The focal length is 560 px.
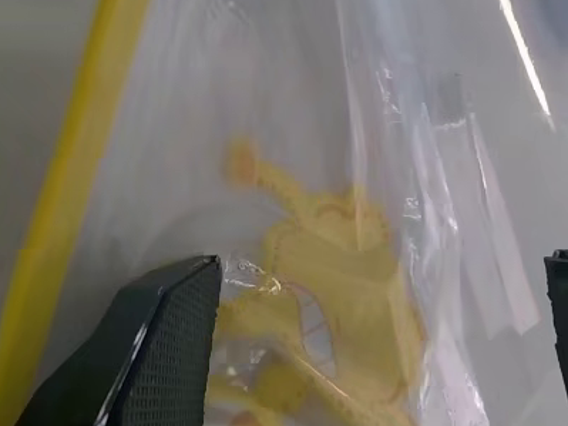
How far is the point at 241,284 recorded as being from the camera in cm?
12.1

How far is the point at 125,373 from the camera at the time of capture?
0.213 ft

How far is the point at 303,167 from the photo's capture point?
0.14 meters

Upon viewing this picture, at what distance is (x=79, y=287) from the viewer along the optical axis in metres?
0.09

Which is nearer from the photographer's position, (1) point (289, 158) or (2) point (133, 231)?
(2) point (133, 231)

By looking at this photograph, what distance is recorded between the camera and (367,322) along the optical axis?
12.7cm

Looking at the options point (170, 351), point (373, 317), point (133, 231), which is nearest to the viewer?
point (170, 351)

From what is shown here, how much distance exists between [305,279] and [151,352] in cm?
5.8

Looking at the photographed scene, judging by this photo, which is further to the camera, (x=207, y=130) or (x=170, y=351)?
(x=207, y=130)

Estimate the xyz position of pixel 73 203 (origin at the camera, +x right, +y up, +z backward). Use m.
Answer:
(-0.034, 0.002, -0.094)

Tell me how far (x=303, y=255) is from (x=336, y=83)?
51mm

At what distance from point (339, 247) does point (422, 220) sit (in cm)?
3.4

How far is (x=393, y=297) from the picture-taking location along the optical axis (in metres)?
0.14

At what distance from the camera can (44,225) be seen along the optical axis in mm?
88

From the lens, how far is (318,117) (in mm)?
145

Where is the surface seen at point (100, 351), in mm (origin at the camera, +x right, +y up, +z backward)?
(-22, -16, -68)

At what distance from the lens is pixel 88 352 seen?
0.07 m

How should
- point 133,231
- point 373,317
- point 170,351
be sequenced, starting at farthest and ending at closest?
point 373,317, point 133,231, point 170,351

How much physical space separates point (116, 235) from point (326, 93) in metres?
0.07

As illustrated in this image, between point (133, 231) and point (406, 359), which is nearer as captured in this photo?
point (133, 231)

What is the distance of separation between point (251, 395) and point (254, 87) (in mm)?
71

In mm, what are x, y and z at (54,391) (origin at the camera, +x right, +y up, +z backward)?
(-25, -20, -64)
